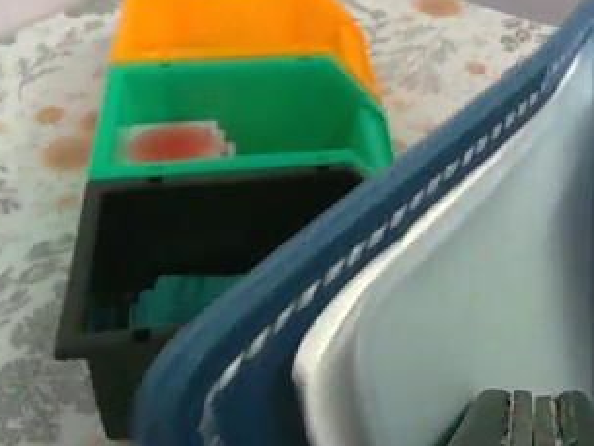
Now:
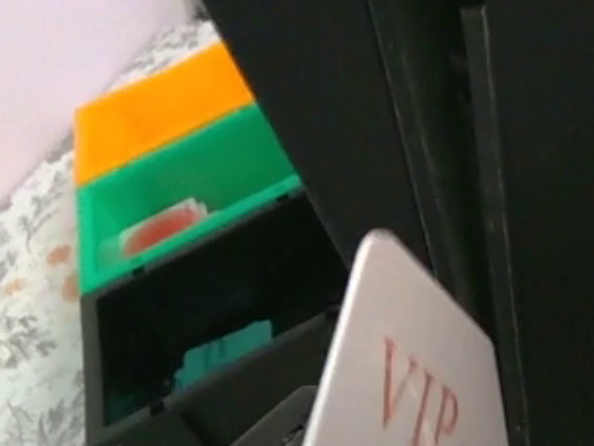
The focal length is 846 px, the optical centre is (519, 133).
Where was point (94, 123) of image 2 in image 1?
[142, 4]
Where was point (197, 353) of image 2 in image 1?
[171, 281]
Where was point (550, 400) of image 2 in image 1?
moved
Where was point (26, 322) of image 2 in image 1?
out of view
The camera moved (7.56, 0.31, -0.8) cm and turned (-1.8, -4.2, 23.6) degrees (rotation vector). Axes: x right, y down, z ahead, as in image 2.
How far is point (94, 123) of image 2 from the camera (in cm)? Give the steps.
Match in image 1: (142, 4)
Lens distortion: small
With the camera's turn undone = (142, 4) rotated by (1.8, 4.2, -23.6) degrees = (187, 127)
Disparity in x = 187 - 94 = 93 px
Pixels from centre = 187 - 519 = -332 px
Depth = (focal length * move right - pixels from centre * move ahead) / disparity = (846 * 7.56 - (-332) * (-0.8)) / 93 = (6395.76 - 265.6) / 93 = 6130.16 / 93 = 65.9 cm
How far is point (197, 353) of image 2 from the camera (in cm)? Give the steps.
Match in image 1: (171, 281)
Lens distortion: small
With the camera's turn undone = (171, 281) rotated by (1.8, 4.2, -23.6) degrees = (321, 362)
Disparity in x = 321 - 197 = 124 px
Pixels from centre = 321 - 519 = -198 px
Depth = (focal length * move right - pixels from centre * move ahead) / disparity = (846 * 7.56 - (-198) * (-0.8)) / 124 = (6395.76 - 158.4) / 124 = 6237.36 / 124 = 50.3 cm
